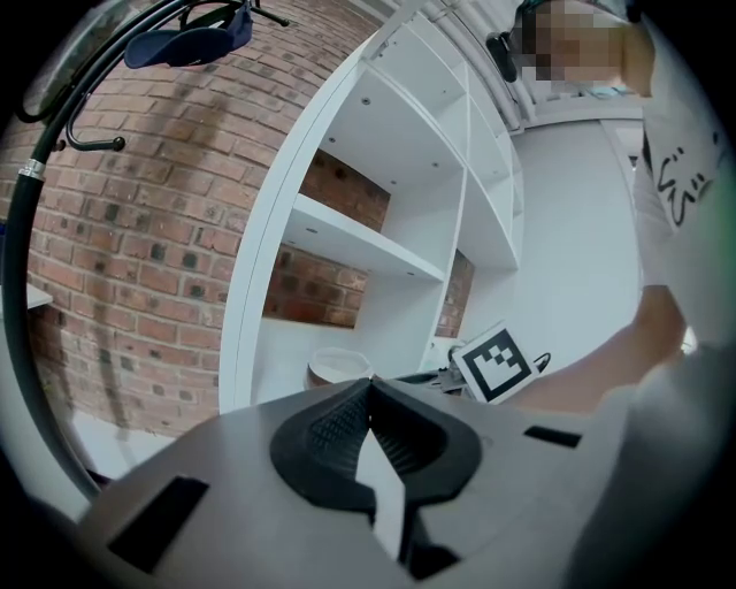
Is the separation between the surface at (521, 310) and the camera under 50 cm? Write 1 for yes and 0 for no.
0

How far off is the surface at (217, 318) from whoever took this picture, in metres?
Approximately 0.337 m.

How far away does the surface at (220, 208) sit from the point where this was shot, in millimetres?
Approximately 304 mm.

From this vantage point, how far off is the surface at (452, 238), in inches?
Approximately 11.4 in.

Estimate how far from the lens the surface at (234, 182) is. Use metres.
Approximately 0.307 m.

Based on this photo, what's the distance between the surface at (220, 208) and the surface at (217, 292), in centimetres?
Approximately 19.6 cm.

